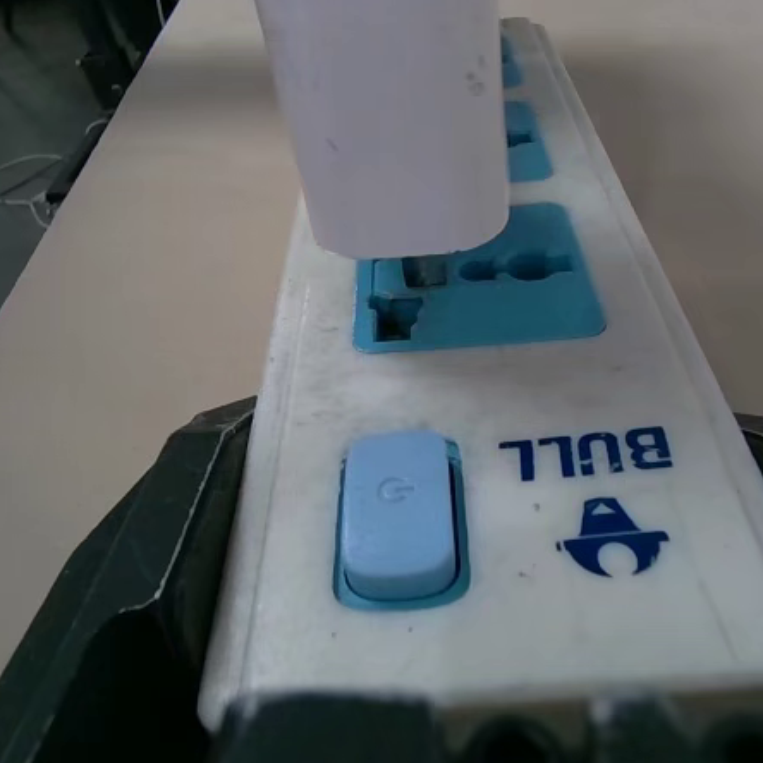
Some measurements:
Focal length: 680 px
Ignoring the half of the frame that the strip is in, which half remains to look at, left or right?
left

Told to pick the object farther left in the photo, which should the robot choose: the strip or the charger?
the charger

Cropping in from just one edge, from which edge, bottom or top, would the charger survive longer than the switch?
bottom

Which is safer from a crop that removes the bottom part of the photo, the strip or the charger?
the charger

